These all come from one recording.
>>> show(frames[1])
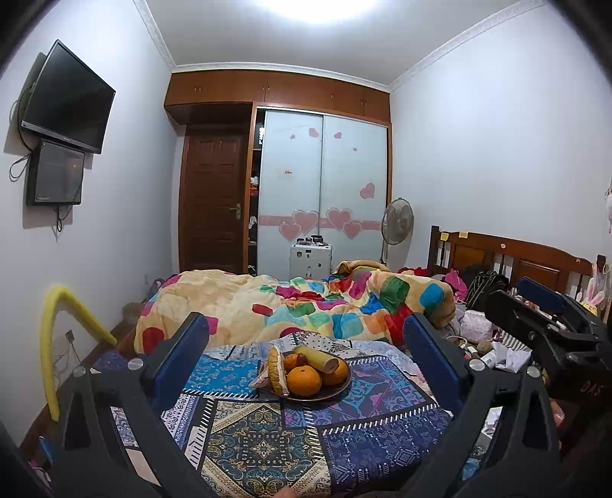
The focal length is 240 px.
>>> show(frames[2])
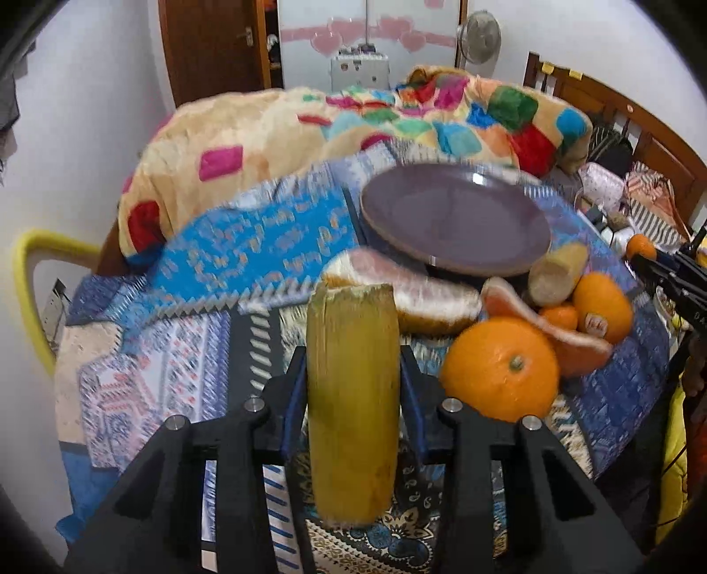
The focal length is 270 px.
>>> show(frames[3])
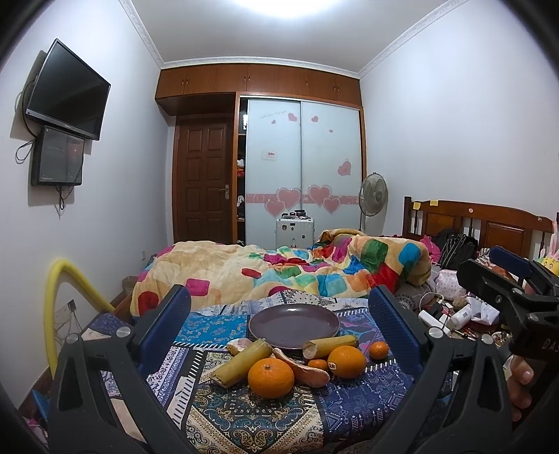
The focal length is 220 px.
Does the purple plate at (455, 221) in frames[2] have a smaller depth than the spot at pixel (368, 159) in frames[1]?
yes
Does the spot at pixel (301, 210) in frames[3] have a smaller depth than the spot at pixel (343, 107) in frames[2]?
no
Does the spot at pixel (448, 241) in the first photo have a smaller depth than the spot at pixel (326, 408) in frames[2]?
no
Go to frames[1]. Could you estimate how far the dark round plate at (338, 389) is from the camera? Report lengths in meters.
0.40 meters
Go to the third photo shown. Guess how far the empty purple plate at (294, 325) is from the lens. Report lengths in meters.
0.45 meters
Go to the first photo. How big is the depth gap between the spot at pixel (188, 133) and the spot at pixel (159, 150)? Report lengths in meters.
0.49 meters
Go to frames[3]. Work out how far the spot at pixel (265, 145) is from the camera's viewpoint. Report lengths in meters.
2.25 meters
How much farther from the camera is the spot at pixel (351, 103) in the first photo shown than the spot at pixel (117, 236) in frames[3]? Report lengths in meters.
0.80 meters
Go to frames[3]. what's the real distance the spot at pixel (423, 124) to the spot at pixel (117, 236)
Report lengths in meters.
2.76 meters
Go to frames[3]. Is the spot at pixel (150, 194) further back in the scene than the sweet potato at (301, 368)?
yes
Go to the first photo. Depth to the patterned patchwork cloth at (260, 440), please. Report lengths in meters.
0.27 meters
